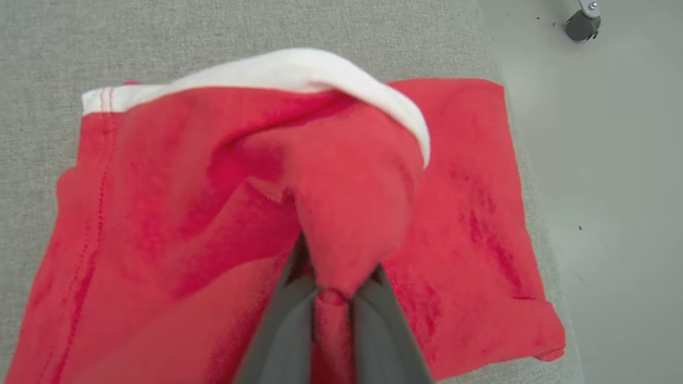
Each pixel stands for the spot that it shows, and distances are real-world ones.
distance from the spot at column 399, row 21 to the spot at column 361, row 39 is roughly 3.5 cm
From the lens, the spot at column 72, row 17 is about 20.2 cm away.
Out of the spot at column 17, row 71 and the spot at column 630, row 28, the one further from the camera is the spot at column 630, row 28.
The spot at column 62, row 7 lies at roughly 20.2 cm from the camera.
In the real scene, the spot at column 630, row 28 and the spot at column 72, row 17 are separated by 96.2 cm, point to point.
